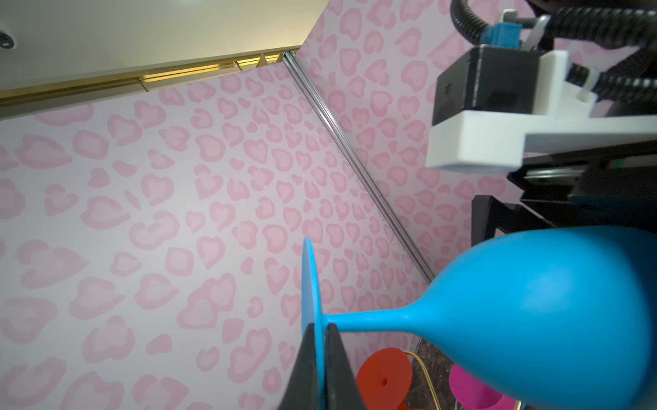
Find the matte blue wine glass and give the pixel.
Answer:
(533, 319)

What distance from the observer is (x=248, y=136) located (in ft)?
2.104

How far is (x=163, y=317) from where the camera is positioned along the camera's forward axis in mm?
417

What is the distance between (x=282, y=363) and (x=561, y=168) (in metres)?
0.550

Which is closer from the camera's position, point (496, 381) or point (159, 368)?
point (496, 381)

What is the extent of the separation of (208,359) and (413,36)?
829 mm

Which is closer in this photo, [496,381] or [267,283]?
[496,381]

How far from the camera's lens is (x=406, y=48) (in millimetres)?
609

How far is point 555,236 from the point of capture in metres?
0.096

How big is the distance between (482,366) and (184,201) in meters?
0.548

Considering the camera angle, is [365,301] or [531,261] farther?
[365,301]

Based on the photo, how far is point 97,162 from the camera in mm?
435

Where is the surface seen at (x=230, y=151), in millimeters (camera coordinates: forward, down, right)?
(598, -130, -231)

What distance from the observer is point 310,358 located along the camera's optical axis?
2.87 inches

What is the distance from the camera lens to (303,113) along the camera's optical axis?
78.5cm

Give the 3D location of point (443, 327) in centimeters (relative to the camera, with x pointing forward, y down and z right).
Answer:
(9.9, 4.9, 5.4)

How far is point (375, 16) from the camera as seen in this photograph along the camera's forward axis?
61.6 centimetres

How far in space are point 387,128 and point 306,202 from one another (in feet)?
1.130
